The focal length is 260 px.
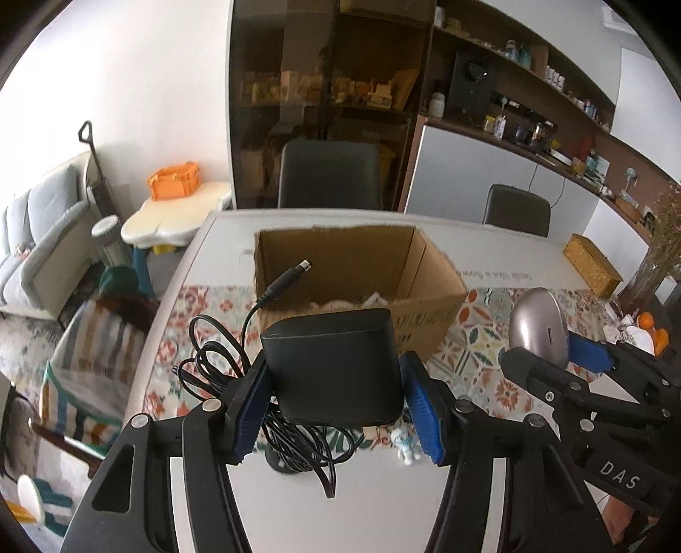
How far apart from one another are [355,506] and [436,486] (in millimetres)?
107

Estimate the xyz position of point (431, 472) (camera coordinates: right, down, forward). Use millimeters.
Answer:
(121, 237, 262)

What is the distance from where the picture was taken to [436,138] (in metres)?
0.951

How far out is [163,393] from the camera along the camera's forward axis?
29.9cm

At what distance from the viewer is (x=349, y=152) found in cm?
89.2

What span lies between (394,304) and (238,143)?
3.854ft

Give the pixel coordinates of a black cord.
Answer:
[223,349]

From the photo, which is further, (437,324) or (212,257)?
(212,257)

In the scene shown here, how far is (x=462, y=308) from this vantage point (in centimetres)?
47.7

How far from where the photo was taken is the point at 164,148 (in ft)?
3.946

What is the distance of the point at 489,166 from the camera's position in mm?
1027

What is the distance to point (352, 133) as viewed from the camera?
3.730 feet

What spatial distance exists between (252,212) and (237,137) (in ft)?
2.135

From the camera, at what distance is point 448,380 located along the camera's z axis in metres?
0.364

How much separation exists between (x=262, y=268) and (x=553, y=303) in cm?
33.0

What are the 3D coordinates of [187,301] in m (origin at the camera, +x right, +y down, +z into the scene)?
(-0.277, 0.023, 0.427)

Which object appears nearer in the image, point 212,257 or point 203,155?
point 212,257

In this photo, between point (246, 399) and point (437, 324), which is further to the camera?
point (437, 324)
